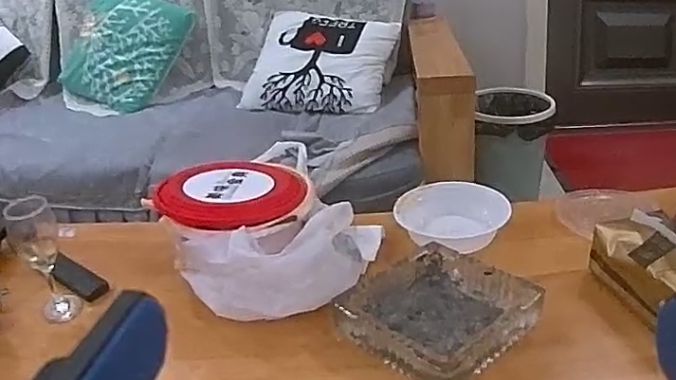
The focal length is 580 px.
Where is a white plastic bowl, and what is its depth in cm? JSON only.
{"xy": [460, 217], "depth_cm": 75.7}
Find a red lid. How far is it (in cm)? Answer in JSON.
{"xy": [223, 195], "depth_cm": 59.5}
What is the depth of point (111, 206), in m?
1.231
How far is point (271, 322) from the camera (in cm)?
57.6
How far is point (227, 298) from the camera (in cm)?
54.1
